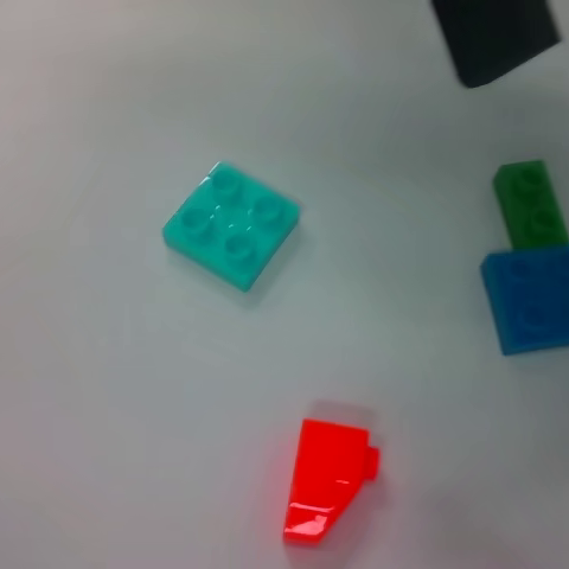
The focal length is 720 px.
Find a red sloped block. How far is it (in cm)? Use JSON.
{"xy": [327, 479], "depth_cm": 19.4}
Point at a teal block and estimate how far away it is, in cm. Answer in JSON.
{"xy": [232, 224], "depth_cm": 22.4}
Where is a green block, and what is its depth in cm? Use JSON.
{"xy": [530, 204], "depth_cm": 23.5}
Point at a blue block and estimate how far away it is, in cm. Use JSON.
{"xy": [545, 296], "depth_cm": 22.4}
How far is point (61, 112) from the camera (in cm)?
24.5
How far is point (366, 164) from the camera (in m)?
0.248
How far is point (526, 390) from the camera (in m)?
0.223
